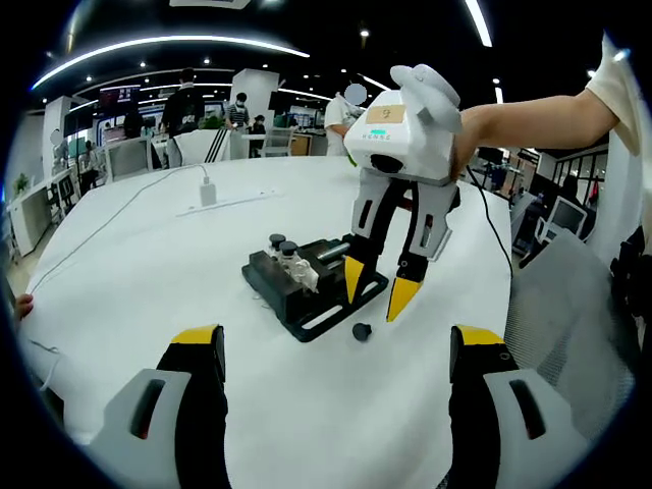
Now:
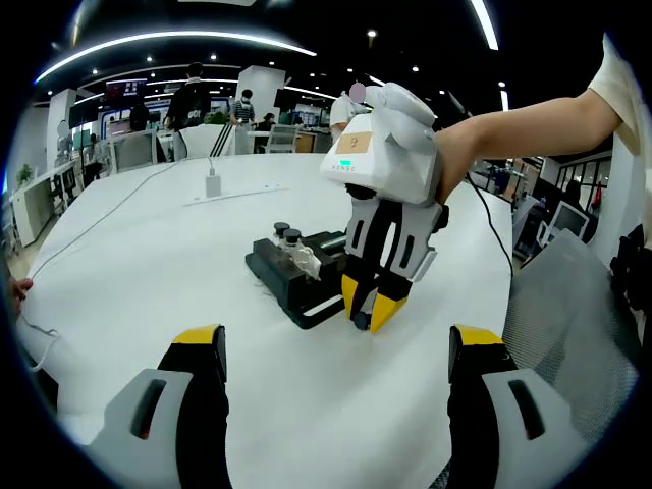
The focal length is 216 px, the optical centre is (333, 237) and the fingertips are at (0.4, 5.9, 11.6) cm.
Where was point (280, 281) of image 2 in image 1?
[278, 295]
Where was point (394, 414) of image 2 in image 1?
[395, 420]
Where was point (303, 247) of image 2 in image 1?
[299, 259]
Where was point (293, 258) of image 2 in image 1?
[290, 271]
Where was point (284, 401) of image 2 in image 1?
[285, 413]
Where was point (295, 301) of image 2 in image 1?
[294, 314]
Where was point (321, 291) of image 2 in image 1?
[319, 303]
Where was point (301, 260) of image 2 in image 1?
[298, 273]
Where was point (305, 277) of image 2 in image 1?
[302, 290]
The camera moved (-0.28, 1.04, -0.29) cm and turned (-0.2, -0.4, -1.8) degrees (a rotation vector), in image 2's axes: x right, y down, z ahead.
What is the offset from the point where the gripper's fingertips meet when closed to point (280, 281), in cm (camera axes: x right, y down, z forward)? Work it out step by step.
Same point in image 1: (278, 295)
Lens distortion: too large to triangulate
Estimated depth ≈ 20.8 cm
Right of the camera ≈ -5.2 cm
Down from the camera ≈ 4.4 cm
From the fingertips = (right, down, depth) - fingertips = (-5.2, 4.4, 20.8) - (0.4, 5.9, 11.6) = (-5.6, -1.5, 9.2) cm
Between the fingers? no
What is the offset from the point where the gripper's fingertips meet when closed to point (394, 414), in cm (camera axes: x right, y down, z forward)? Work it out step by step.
Same point in image 1: (395, 420)
Lens distortion: too large to triangulate
Estimated depth ≈ 12.4 cm
Right of the camera ≈ 4.9 cm
Down from the camera ≈ 14.1 cm
From the fingertips = (right, down, depth) - fingertips = (4.9, 14.1, 12.4) - (0.4, 5.9, 11.6) = (4.5, 8.2, 0.8) cm
Between the fingers? no
